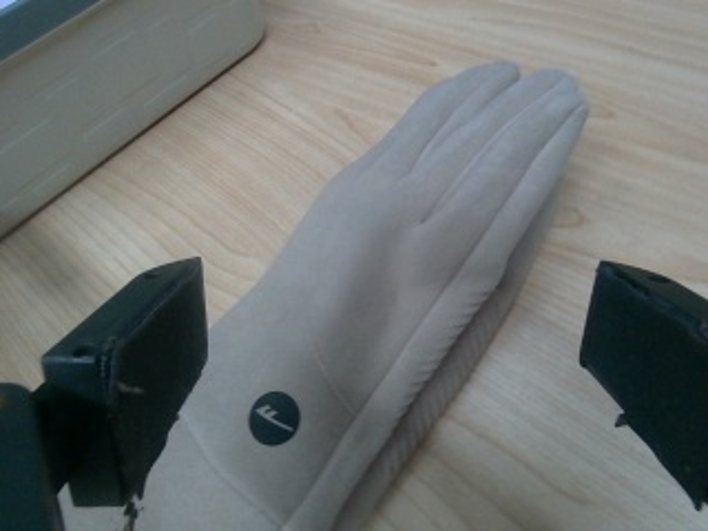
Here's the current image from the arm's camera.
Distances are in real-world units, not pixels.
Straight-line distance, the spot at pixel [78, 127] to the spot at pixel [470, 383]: 9 inches.
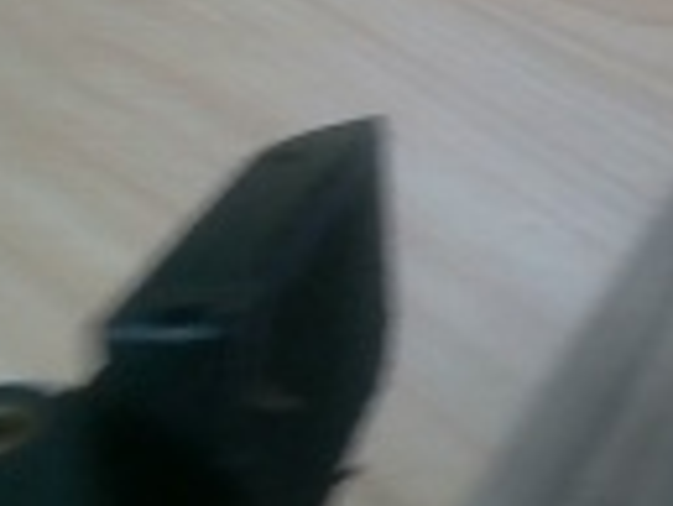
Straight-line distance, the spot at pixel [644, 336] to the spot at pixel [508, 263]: 1 inch.
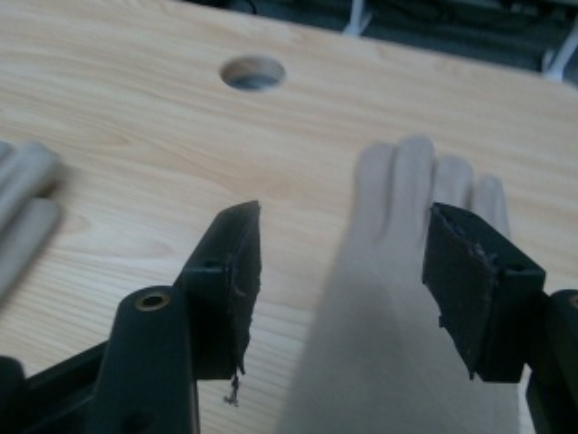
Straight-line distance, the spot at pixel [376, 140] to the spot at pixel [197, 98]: 5 inches.
